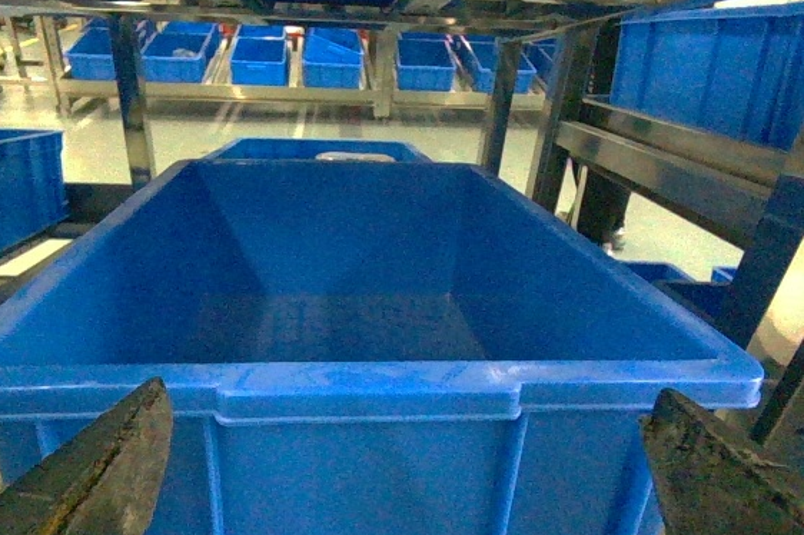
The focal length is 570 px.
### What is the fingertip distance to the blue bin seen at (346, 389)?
approximately 12 cm

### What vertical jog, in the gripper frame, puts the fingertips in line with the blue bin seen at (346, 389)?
8 cm down

